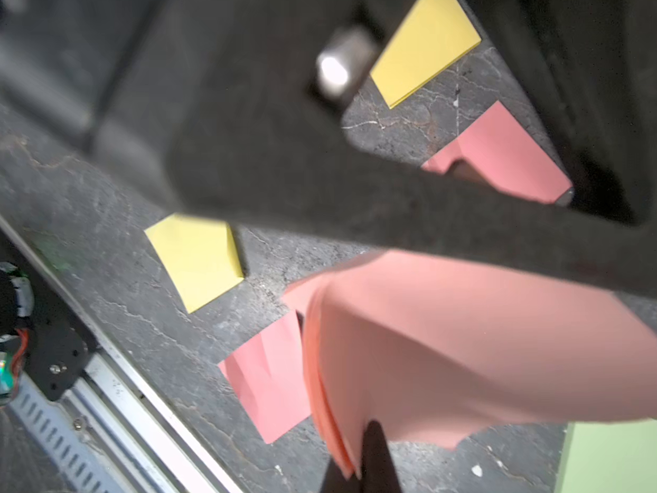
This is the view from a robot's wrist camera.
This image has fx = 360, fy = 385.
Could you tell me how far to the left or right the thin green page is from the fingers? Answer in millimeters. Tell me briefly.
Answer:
Roughly 176 mm right for the thin green page.
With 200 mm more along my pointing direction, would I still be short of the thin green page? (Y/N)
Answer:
N
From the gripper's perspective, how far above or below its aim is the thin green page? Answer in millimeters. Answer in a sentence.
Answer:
The thin green page is 146 mm down.
